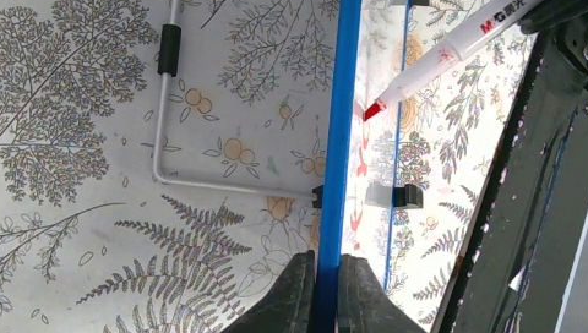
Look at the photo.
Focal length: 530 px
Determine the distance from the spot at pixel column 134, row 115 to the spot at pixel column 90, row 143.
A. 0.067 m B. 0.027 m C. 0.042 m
B
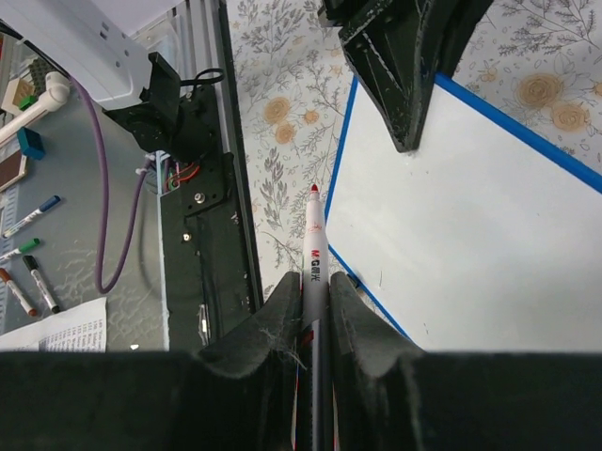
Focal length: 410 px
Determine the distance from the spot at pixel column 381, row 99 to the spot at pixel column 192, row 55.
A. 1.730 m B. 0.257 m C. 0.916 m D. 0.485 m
D
